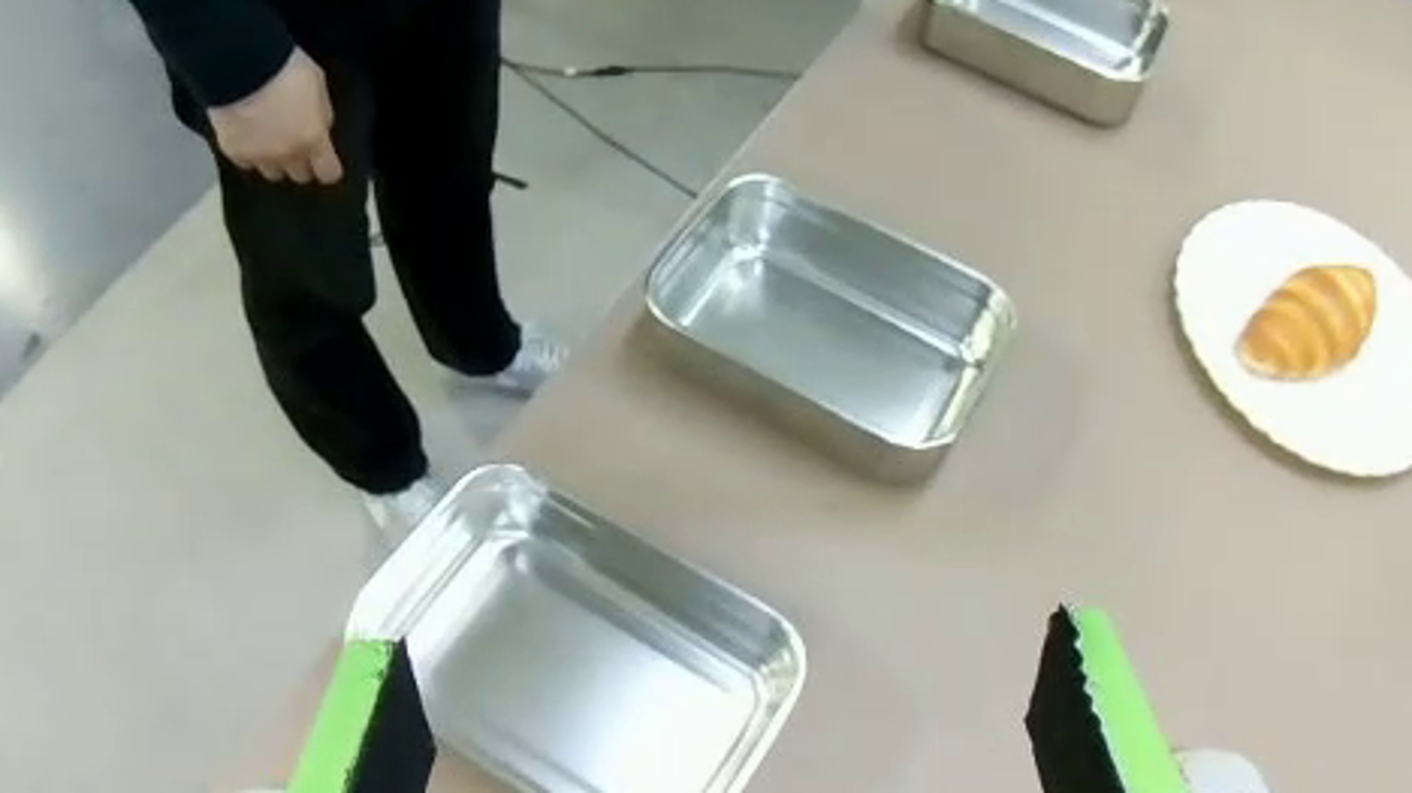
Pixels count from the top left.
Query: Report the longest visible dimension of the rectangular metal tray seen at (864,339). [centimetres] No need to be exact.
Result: Approximately 19 centimeters
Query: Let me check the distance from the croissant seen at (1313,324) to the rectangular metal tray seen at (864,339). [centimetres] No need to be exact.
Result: Approximately 29 centimeters
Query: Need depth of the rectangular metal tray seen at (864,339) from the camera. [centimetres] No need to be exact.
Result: Approximately 63 centimeters
